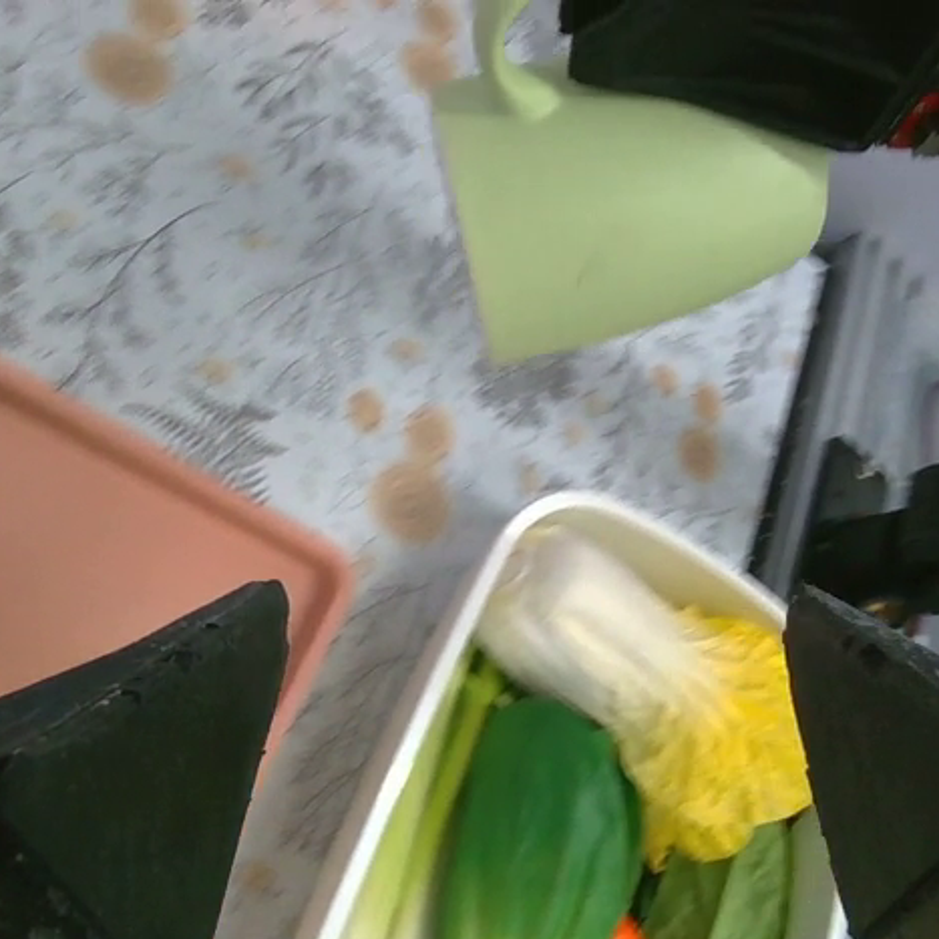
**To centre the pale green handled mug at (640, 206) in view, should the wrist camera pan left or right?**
Right

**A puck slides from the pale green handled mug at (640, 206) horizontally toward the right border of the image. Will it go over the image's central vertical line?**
No

